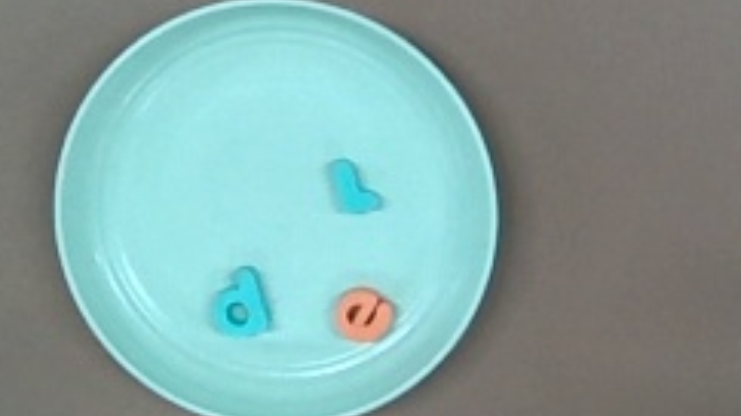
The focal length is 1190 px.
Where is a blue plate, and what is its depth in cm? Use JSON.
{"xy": [277, 191], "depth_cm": 54.8}
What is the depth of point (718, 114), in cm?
54.5
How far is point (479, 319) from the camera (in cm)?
56.2
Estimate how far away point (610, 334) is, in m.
0.563
